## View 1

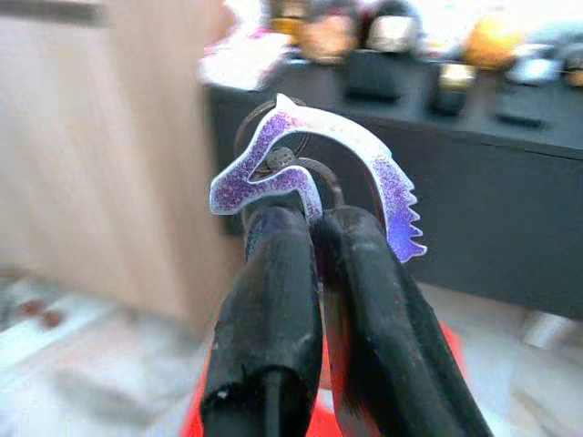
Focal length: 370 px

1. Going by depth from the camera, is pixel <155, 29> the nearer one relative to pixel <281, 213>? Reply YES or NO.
NO
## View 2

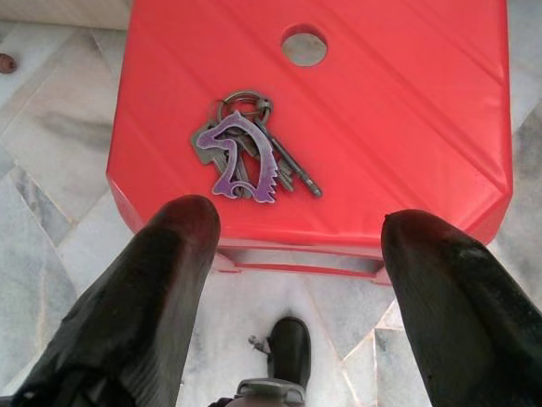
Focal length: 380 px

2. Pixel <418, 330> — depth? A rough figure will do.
around 3 inches
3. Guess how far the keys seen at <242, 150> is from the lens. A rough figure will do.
around 9 inches
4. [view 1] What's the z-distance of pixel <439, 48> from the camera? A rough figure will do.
around 29 inches
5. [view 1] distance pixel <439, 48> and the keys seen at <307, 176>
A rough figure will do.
around 31 inches
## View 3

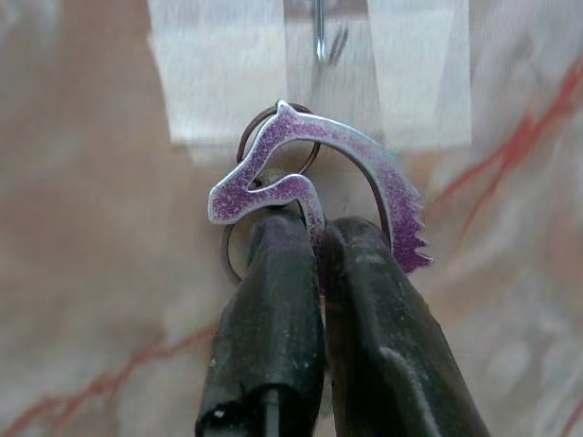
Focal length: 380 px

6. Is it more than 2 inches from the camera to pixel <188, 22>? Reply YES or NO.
YES
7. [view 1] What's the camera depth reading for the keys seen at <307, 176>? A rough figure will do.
around 4 inches
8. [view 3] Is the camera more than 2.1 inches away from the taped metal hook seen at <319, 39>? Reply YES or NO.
YES
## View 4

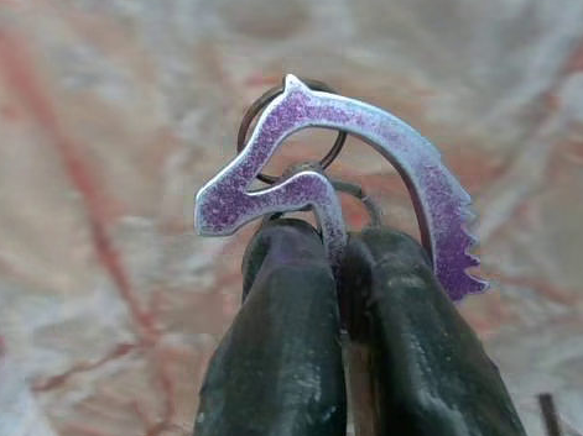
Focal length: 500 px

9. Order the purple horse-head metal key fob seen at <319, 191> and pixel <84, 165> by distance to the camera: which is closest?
the purple horse-head metal key fob seen at <319, 191>
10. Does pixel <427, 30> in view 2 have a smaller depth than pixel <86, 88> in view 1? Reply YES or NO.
YES
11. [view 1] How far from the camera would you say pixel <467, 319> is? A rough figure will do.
around 37 inches
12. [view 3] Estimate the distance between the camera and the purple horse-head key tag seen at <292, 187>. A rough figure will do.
around 4 inches
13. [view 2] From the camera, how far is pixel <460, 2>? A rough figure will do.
around 9 inches
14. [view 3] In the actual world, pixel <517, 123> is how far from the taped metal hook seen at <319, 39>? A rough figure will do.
around 3 inches
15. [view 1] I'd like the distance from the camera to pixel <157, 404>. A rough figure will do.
around 30 inches
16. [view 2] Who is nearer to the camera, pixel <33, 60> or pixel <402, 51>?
pixel <402, 51>
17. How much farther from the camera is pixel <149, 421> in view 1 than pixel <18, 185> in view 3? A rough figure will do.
26 inches
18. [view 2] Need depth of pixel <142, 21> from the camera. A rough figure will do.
around 10 inches
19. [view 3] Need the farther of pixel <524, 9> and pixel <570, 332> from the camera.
pixel <570, 332>
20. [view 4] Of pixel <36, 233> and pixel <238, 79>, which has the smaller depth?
pixel <238, 79>
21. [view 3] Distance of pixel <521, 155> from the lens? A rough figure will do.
around 5 inches
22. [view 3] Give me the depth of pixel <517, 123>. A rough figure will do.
around 5 inches
